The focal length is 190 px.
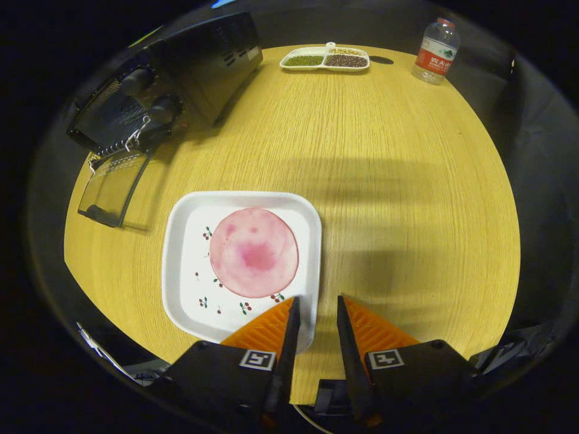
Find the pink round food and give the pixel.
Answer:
[253,253]

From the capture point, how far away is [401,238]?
0.135 m

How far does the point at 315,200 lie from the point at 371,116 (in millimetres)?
143

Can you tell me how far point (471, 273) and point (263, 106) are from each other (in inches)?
13.08

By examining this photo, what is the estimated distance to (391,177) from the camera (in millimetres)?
156

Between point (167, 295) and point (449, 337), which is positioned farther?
point (167, 295)

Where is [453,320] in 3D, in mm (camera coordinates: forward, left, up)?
(96, -137, -106)

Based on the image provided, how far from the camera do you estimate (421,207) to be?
0.140 meters

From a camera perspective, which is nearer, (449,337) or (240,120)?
(449,337)

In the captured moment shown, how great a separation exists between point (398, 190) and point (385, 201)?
0.019 meters

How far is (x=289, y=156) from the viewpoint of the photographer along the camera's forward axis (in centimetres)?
18.4

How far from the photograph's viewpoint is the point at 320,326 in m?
0.126

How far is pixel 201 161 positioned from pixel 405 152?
23.2 centimetres

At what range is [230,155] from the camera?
0.670 feet

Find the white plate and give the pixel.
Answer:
[183, 265]

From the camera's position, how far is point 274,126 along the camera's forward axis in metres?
0.206

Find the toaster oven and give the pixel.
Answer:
(171, 90)

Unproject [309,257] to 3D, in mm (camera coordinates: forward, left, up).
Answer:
(146, -14, -35)

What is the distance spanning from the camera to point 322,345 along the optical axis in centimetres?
11.9

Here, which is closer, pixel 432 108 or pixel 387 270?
pixel 387 270
